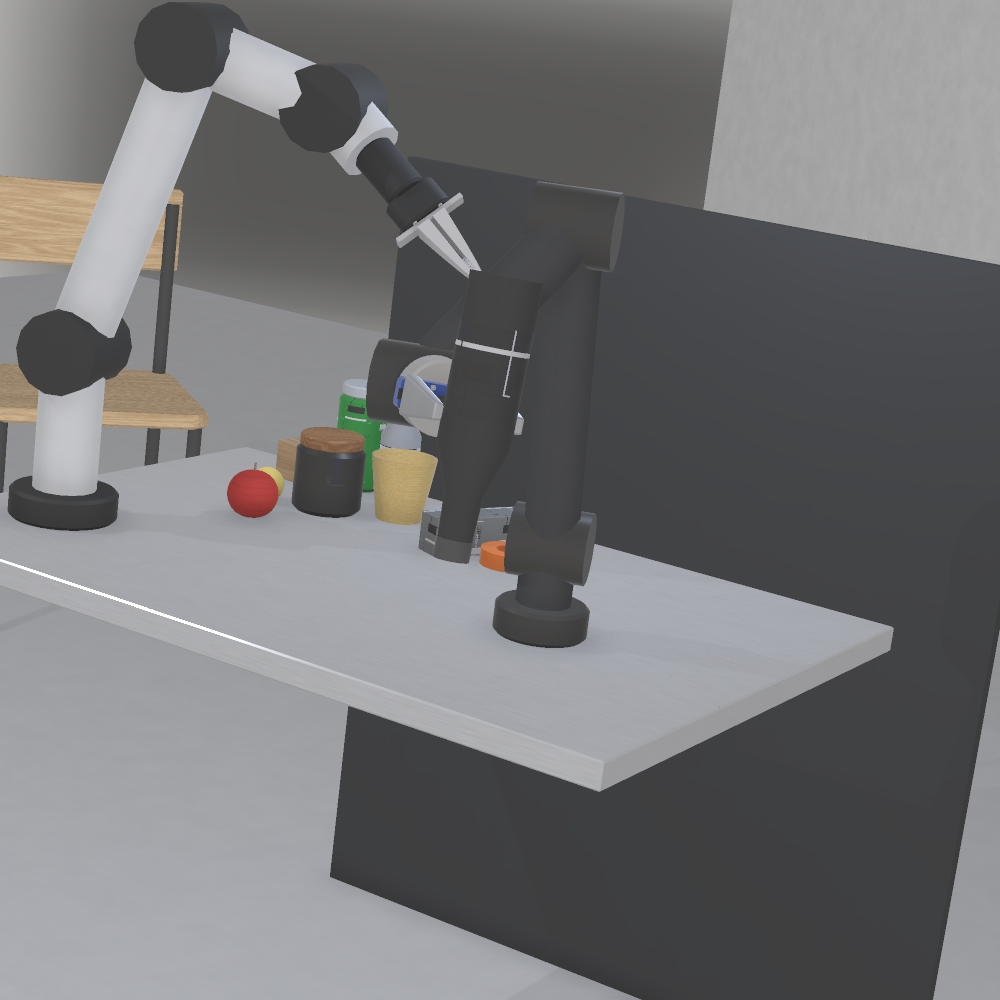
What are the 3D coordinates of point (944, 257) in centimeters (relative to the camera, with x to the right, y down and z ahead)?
(55.5, -30.3, 281.9)

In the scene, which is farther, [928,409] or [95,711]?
[95,711]

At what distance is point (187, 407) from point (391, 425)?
5.711 feet

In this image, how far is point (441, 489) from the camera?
10.782 ft

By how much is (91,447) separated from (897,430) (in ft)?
3.360

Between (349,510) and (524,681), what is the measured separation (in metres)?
0.588

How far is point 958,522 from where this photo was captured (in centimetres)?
285.8

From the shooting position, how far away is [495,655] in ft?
7.531

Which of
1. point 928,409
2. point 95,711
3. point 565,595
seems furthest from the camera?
point 95,711

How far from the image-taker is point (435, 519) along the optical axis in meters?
2.623

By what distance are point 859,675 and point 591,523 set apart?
762 millimetres

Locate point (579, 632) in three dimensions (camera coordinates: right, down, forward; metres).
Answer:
(0.083, 0.138, 2.353)

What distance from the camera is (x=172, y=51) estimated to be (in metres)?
2.405

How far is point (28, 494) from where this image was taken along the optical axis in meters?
2.550

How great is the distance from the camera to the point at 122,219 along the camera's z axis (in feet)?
8.123

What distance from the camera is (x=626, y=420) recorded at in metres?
3.101

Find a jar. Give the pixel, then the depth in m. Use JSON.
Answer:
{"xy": [329, 472], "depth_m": 2.725}

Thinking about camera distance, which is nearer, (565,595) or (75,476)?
(565,595)
